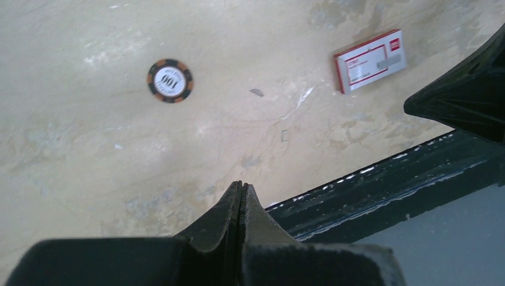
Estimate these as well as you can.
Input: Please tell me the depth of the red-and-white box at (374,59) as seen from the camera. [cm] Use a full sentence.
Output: From the lens, the red-and-white box at (374,59) is about 25.2 cm away.
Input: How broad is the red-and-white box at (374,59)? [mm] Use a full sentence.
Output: A gripper closing on the red-and-white box at (374,59) needs an opening of about 41 mm.
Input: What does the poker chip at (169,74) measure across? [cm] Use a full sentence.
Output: The span of the poker chip at (169,74) from edge to edge is 4.0 cm.
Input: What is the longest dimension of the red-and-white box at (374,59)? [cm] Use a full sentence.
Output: End to end, the red-and-white box at (374,59) spans about 7.0 cm.
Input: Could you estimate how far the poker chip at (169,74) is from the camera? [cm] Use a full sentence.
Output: From the viewpoint of this photo, the poker chip at (169,74) is 23.0 cm away.
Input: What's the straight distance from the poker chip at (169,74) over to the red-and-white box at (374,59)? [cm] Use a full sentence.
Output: A string stretched from the poker chip at (169,74) to the red-and-white box at (374,59) would measure 19.8 cm.
